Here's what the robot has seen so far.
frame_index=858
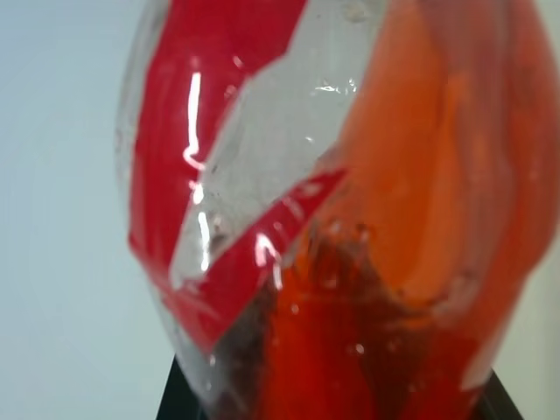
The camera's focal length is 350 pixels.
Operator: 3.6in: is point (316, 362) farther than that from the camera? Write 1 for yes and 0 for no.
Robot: 0
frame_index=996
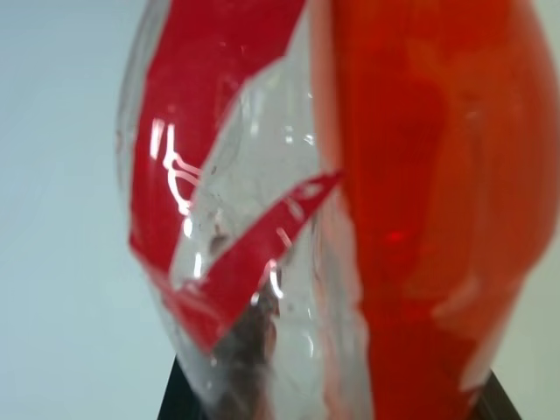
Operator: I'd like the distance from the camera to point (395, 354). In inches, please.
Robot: The camera is 2.5in from point (395, 354).
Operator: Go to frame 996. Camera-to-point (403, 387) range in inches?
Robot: 2.5in.
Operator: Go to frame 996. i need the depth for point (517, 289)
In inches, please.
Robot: The camera is 9.2in from point (517, 289).
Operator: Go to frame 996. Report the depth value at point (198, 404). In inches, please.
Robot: Roughly 2.5in.
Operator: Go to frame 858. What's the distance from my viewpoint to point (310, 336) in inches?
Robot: Point (310, 336) sits about 2.2in away.
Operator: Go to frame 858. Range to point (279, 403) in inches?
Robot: The camera is 2.1in from point (279, 403).
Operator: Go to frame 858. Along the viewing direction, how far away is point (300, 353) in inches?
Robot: Maybe 2.1in.
